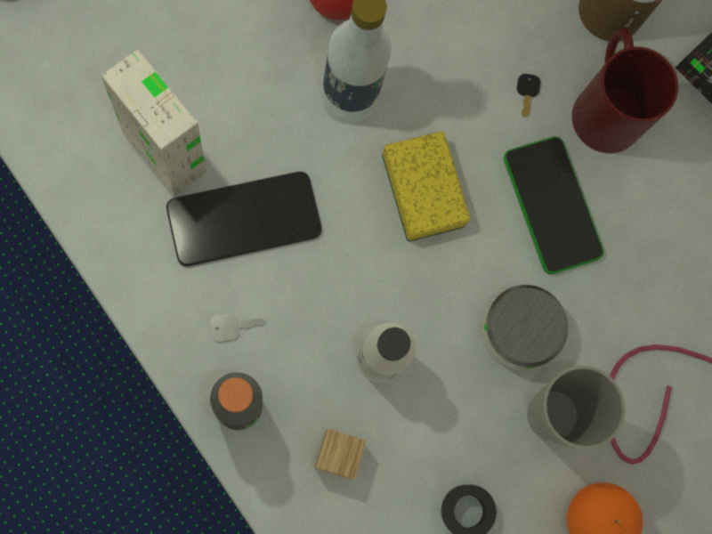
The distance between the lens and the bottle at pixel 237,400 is ninety-eight centimetres.
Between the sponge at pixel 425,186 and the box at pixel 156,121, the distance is thirty centimetres.
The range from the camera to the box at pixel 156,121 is one hundred centimetres.
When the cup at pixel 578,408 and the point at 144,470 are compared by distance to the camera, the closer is the cup at pixel 578,408.
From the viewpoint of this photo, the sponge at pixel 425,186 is one hundred fifteen centimetres away.
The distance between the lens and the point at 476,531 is one hundred nine centimetres.
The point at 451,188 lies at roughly one hundred fifteen centimetres from the camera.
